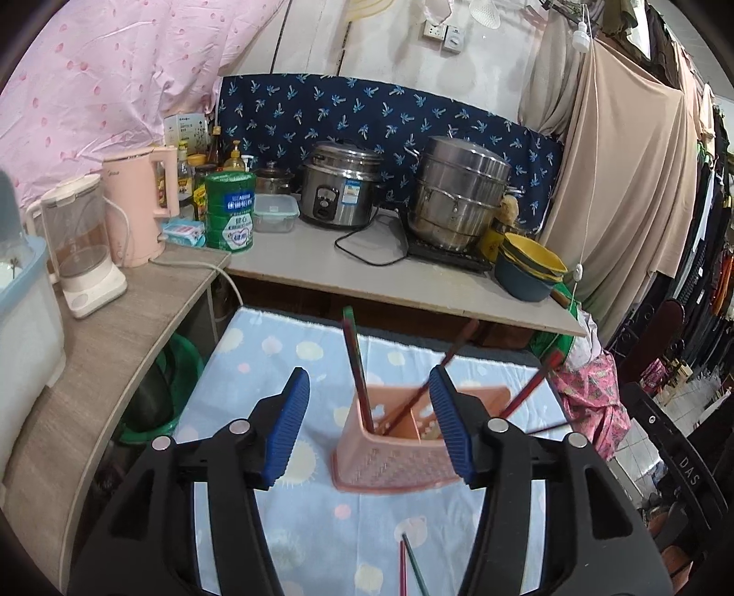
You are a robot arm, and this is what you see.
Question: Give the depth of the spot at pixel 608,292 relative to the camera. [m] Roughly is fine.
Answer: 0.99 meters

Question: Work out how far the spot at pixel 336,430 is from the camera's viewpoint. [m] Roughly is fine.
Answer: 0.35 meters

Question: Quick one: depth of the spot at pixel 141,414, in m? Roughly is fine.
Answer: 0.42 meters

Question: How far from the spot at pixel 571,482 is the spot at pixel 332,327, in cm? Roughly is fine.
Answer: 49 centimeters

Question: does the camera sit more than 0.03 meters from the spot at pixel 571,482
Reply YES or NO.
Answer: YES

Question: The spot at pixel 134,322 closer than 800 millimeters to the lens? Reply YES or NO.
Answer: YES

